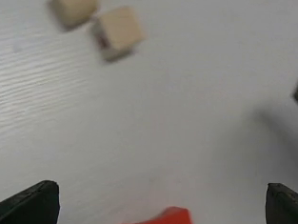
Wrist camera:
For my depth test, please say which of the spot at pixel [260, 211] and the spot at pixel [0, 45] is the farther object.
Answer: The spot at pixel [260, 211].
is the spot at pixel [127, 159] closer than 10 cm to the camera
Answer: No.
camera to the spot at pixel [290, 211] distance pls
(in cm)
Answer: 11.1 cm.
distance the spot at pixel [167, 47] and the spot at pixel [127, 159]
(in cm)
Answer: 11.2 cm.
